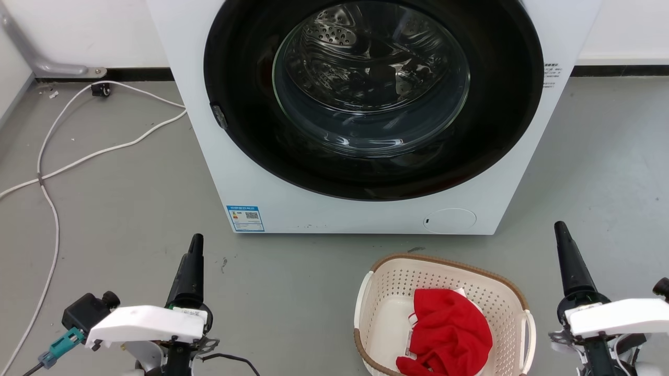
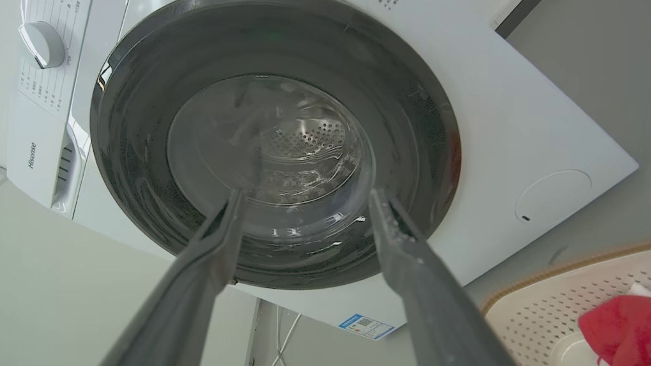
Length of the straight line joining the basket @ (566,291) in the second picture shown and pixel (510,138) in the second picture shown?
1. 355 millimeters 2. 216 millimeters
2

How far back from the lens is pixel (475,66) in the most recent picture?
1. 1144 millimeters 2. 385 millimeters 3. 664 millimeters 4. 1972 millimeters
2

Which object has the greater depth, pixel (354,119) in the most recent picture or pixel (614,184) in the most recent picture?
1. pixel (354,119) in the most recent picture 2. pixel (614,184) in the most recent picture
2

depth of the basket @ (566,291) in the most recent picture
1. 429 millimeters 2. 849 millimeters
1

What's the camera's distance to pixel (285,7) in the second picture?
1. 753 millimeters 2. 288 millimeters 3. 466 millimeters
2

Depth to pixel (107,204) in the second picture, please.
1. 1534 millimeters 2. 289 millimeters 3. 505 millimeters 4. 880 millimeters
3

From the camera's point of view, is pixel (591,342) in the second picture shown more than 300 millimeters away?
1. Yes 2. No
1

